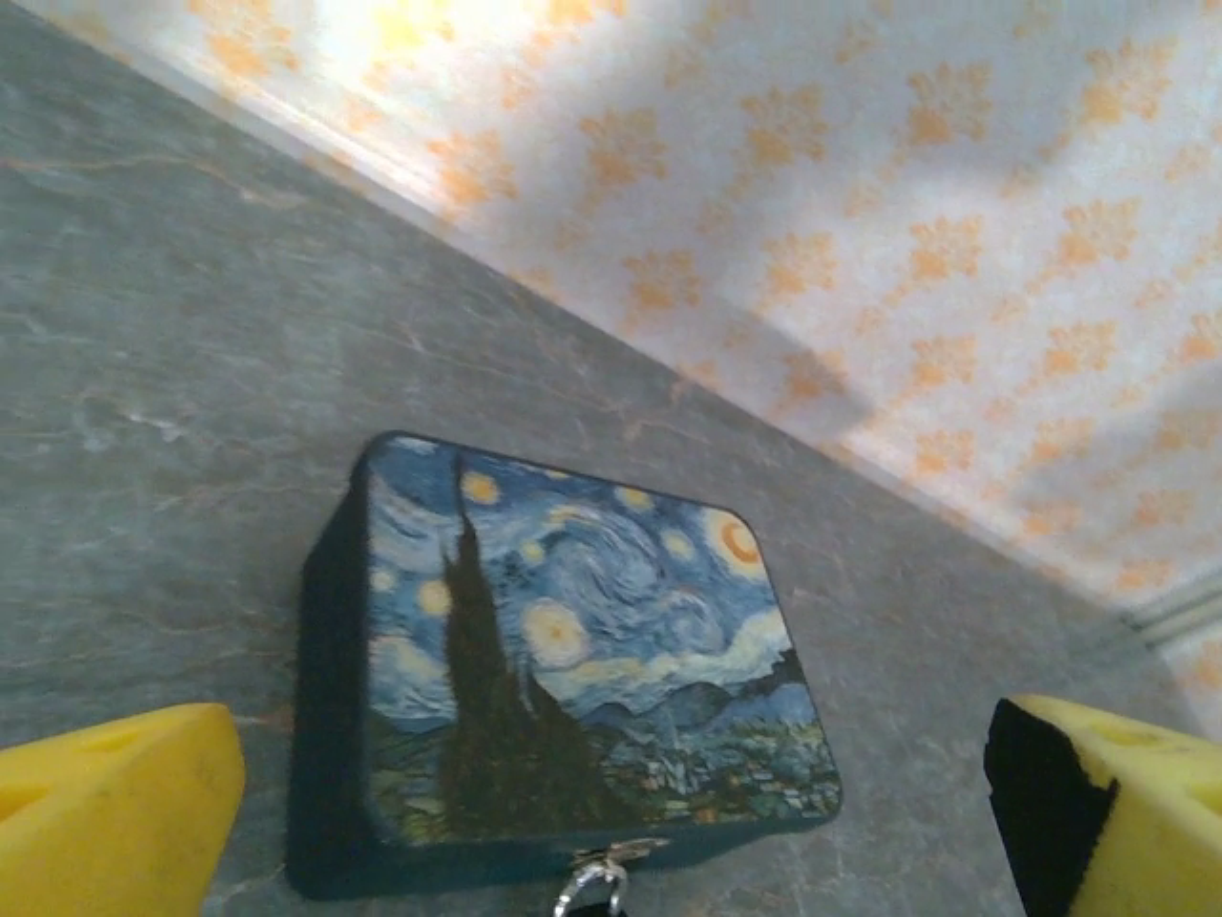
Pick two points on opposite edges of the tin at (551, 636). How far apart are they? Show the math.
Physical span ≈ 13.5 cm
Edge pixels: (541, 465), (567, 873)
Apparent span = sqrt((567 - 541)^2 + (873 - 465)^2) = 409 px
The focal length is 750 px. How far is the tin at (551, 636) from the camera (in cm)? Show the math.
Depth = focal length * physical span / apparent span = 750 * 13.5 / 409 = 24.8 cm
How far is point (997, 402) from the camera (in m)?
0.580
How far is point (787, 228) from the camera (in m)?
0.487
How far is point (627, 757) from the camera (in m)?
0.223
